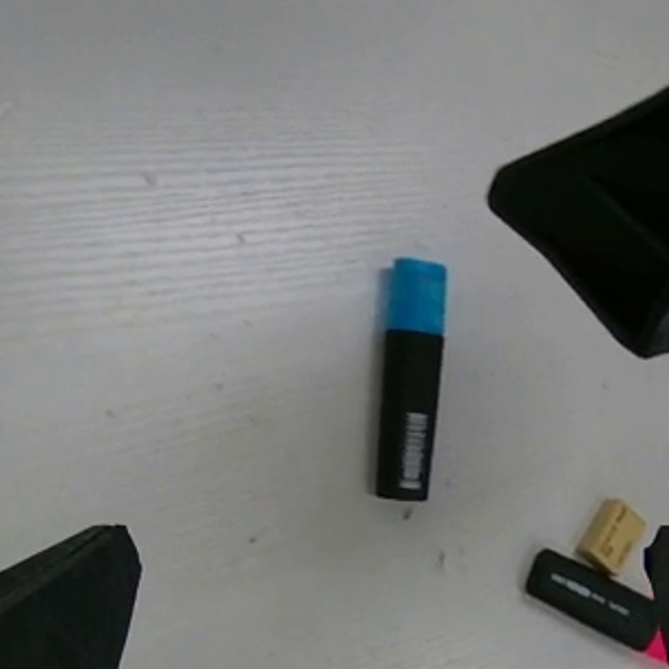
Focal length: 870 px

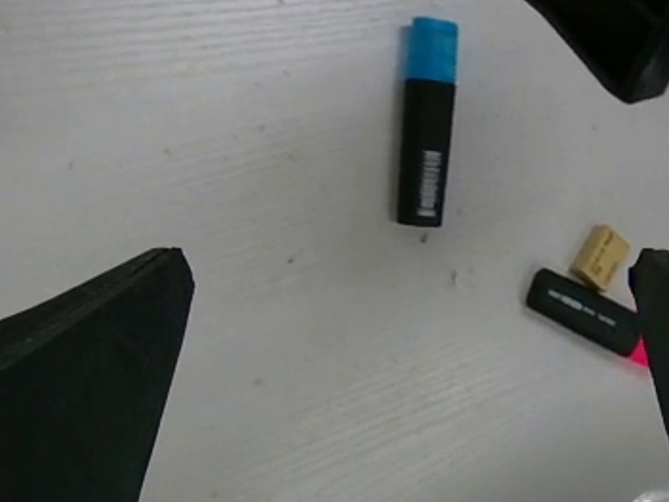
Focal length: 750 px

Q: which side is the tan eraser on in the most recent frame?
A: Right
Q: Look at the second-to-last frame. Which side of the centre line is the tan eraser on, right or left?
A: Right
